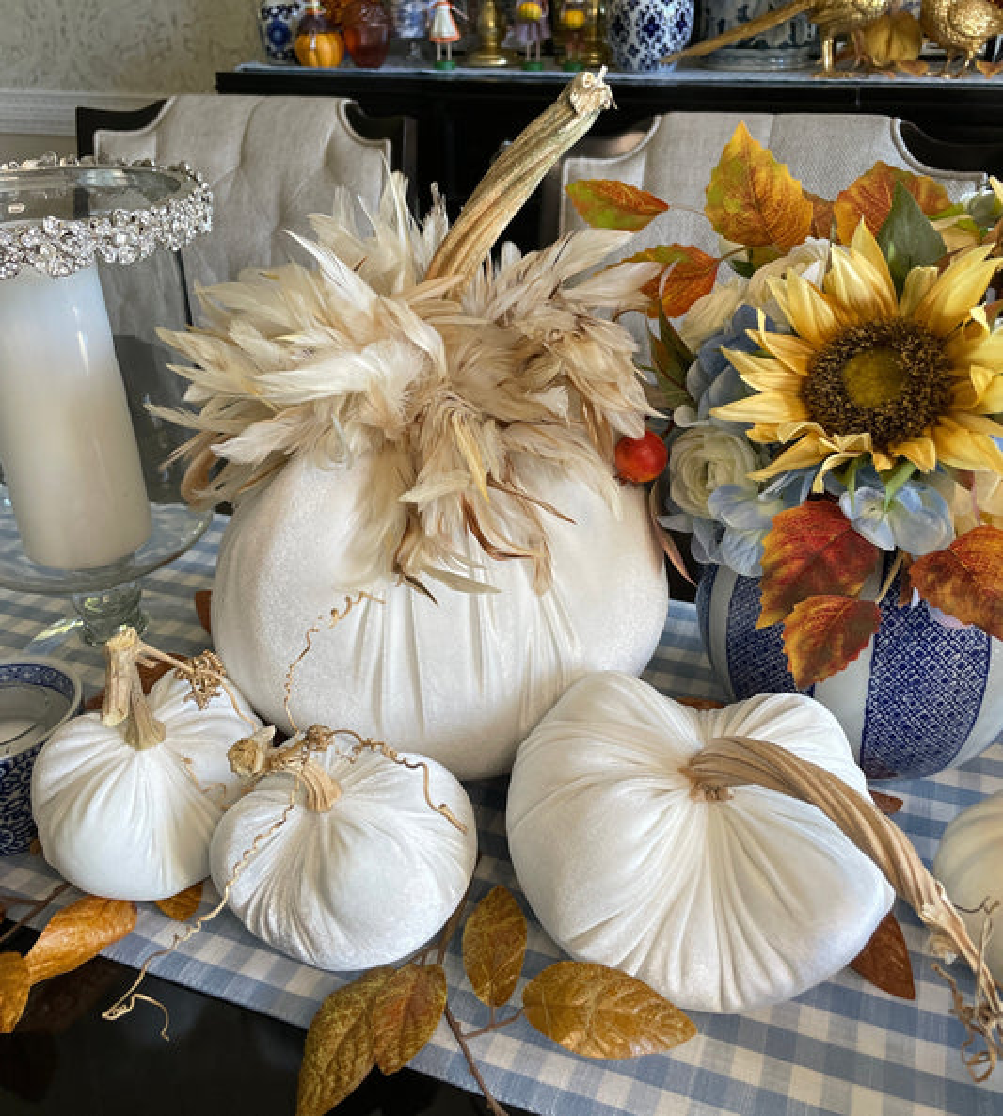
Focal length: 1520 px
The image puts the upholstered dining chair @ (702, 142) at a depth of 177.9 cm.
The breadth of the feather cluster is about 26.8 cm.
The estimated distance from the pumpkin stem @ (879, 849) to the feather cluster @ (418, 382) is 36.0 cm.
